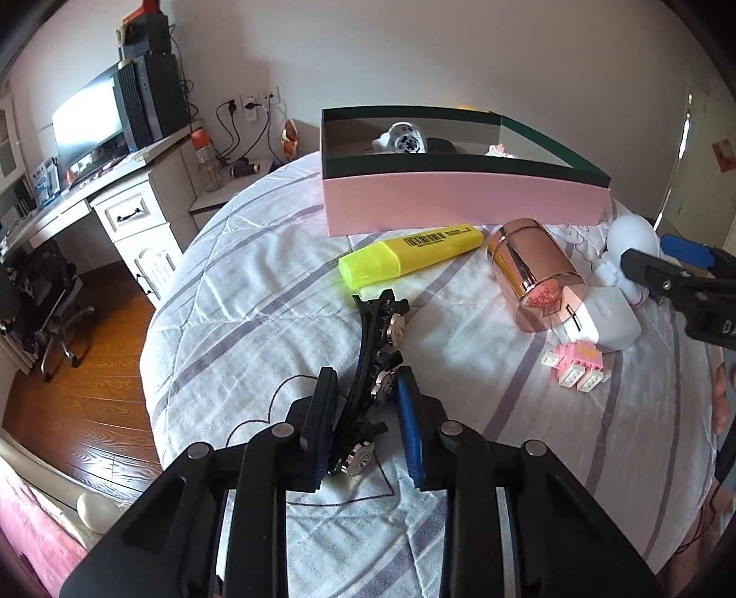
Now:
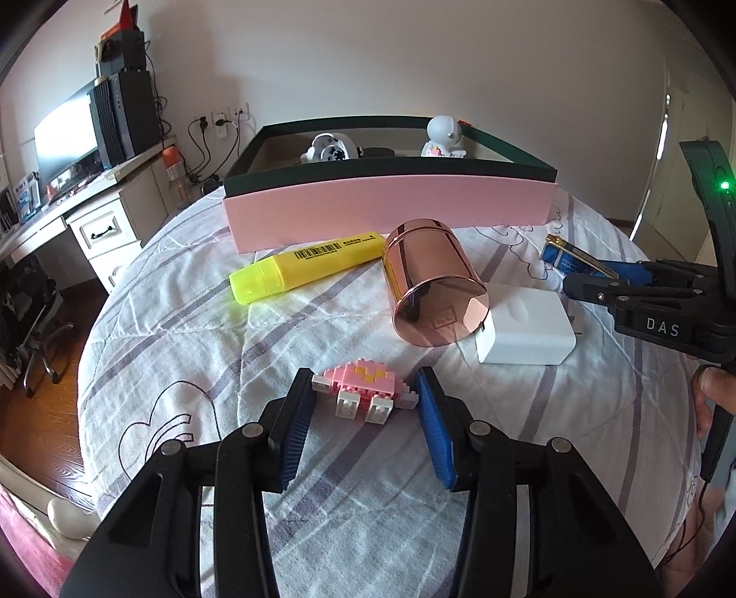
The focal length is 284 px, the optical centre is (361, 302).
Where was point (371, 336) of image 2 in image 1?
[488, 323]
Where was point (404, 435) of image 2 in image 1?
[530, 408]
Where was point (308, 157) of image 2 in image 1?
[382, 143]
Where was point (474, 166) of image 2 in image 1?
[545, 169]
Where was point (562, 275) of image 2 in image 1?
[617, 274]
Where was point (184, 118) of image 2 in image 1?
[211, 102]
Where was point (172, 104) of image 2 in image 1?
[199, 88]
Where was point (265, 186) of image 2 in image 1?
[363, 171]
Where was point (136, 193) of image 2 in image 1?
[165, 175]
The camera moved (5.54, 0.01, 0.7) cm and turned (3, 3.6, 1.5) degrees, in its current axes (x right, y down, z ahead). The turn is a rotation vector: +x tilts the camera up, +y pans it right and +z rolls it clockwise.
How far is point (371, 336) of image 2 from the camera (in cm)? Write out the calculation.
Same point in image 1: (488, 323)
Lens distortion: too large to triangulate
Estimated depth ≈ 13.9 cm
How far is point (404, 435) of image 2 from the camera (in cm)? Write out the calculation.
Same point in image 1: (530, 408)
Lens distortion: too large to triangulate
Estimated depth ≈ 10.2 cm
